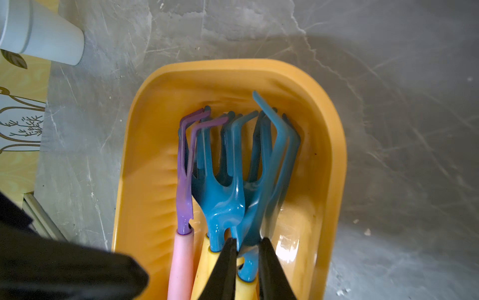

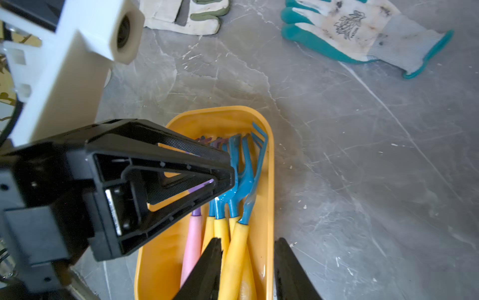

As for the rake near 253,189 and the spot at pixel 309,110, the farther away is the spot at pixel 309,110.
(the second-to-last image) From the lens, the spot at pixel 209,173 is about 13.6 centimetres away.
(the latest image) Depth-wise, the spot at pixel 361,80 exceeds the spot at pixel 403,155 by 3.5 centimetres.
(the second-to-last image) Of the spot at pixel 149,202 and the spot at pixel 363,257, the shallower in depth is the spot at pixel 363,257.
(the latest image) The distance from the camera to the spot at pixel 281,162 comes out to 24.7 centimetres.
